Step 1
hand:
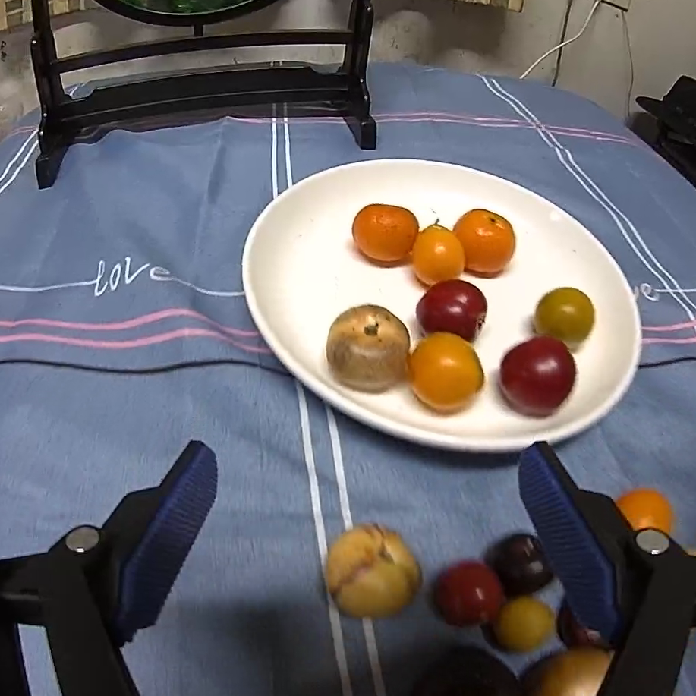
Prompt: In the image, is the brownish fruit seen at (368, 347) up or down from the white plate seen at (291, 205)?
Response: Down

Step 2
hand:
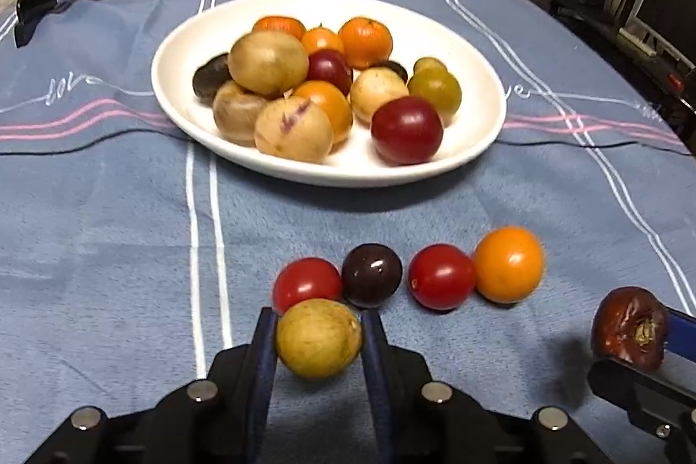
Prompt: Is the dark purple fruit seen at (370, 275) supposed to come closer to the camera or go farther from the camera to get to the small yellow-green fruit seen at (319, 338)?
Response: Closer

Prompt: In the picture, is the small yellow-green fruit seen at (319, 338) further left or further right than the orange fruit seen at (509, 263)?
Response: Left

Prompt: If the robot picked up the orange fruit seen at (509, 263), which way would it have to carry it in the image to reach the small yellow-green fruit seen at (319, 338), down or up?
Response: Down

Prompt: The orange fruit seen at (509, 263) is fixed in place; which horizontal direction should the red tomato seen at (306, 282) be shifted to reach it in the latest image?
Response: Right

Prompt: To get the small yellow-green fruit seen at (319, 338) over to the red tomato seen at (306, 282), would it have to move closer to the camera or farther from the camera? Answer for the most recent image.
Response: Farther

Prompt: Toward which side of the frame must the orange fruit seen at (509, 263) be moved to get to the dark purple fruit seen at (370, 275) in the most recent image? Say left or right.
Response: Left

